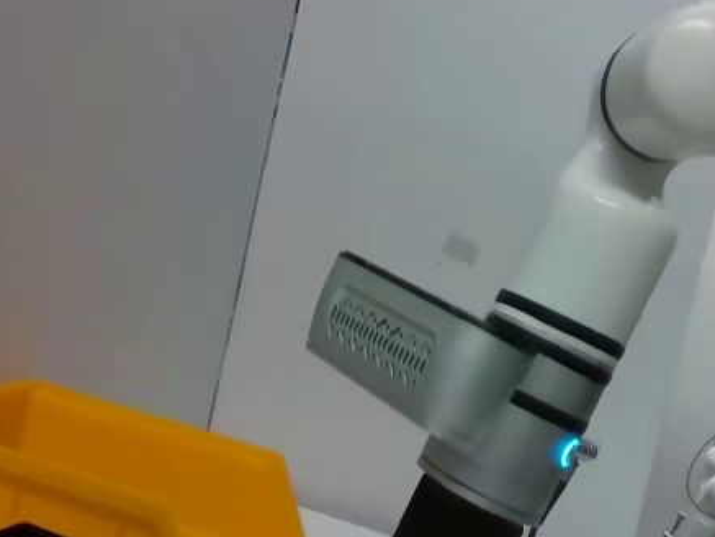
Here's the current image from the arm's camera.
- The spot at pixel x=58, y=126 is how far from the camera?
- about 628 mm
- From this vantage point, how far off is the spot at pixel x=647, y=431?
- about 854 mm
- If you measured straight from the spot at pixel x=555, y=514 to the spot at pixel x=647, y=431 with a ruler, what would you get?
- about 109 mm
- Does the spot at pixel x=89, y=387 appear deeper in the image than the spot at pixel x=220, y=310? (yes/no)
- no
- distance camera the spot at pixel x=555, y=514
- about 873 mm
